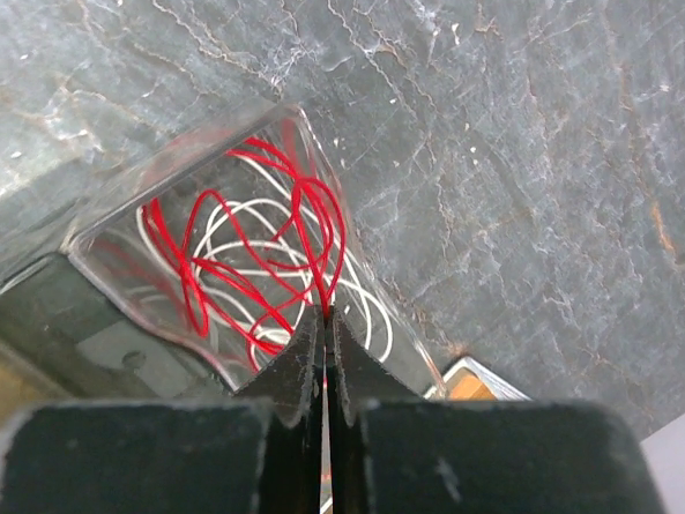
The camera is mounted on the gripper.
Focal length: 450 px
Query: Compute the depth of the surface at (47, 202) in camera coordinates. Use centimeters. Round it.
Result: Approx. 18 cm
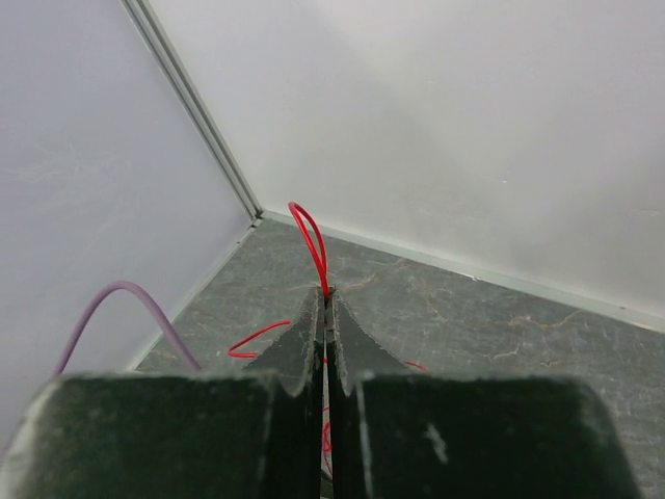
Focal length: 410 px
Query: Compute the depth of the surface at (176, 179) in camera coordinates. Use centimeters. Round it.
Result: Approx. 86 cm
